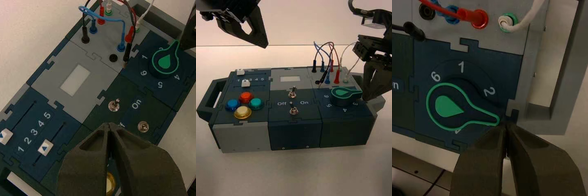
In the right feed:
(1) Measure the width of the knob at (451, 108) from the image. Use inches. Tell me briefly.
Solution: The knob at (451, 108) has a width of 2.0 in.
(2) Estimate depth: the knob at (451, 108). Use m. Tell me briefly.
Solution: From the lens, the knob at (451, 108) is about 0.142 m away.
